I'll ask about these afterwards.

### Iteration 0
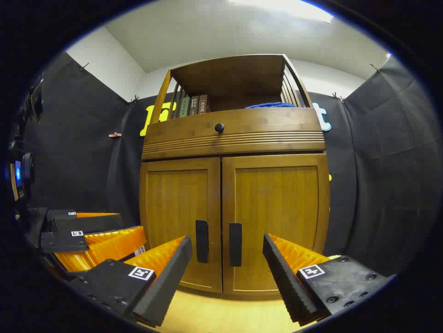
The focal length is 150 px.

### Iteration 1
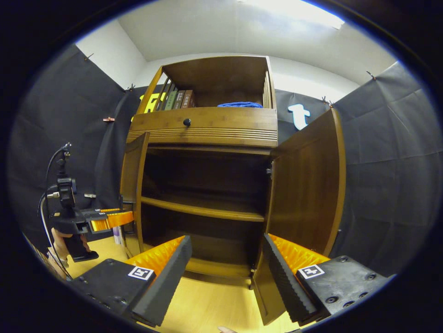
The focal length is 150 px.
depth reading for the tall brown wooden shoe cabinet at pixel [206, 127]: 0.450 meters
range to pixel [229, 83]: 0.744 meters
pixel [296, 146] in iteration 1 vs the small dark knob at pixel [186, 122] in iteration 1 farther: the small dark knob at pixel [186, 122] in iteration 1
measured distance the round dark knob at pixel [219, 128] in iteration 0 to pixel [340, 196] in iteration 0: 0.946 meters
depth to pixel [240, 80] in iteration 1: 0.704 meters
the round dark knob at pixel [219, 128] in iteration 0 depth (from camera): 0.378 meters
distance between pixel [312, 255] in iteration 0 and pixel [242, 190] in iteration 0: 0.270 meters
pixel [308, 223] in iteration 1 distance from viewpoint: 0.172 meters
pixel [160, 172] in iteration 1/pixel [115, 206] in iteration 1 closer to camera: pixel [160, 172] in iteration 1
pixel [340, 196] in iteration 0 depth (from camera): 0.739 meters
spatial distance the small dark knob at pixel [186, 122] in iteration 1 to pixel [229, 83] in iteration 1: 0.519 meters
